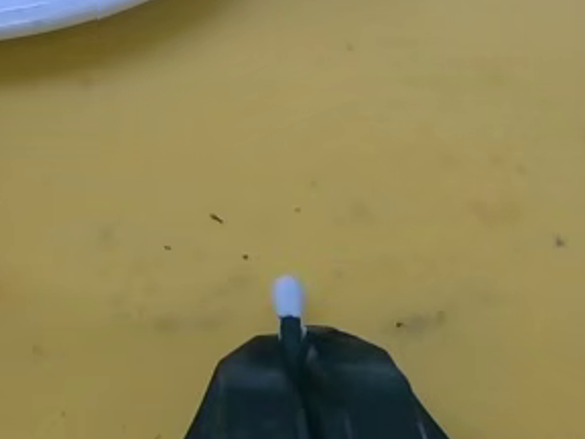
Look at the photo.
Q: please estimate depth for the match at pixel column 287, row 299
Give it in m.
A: 0.108
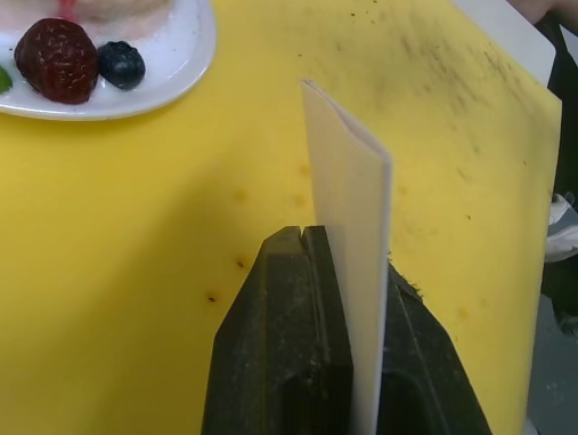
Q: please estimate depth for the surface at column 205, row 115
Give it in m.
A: 0.148
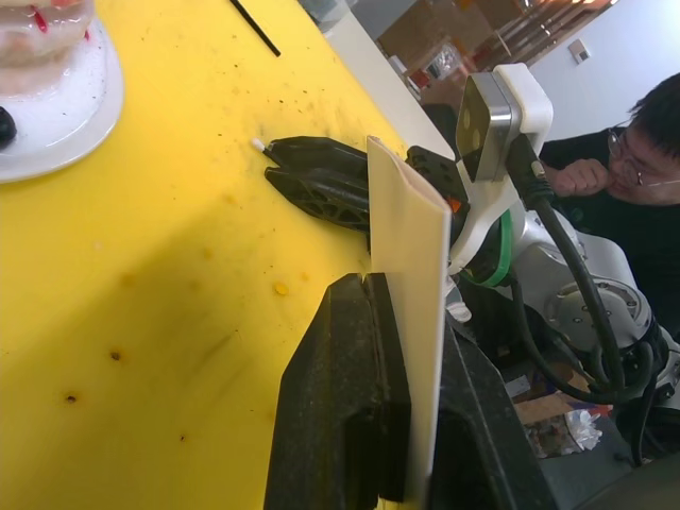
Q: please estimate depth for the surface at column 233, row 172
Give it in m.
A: 0.183
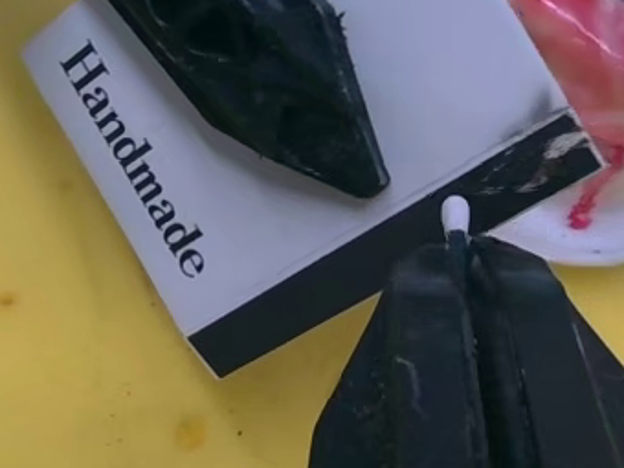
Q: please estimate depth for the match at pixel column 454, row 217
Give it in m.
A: 0.109
